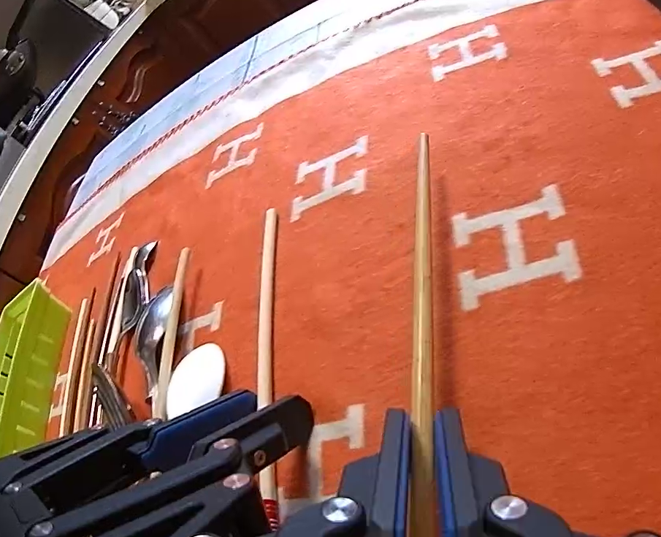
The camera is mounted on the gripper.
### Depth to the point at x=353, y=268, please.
roughly 197 mm

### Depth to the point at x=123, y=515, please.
roughly 90 mm

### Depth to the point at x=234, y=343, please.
roughly 216 mm

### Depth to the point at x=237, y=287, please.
roughly 237 mm

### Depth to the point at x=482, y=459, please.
roughly 92 mm

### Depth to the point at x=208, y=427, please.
roughly 162 mm

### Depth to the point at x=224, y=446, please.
roughly 124 mm

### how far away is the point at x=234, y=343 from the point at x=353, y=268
roughly 71 mm

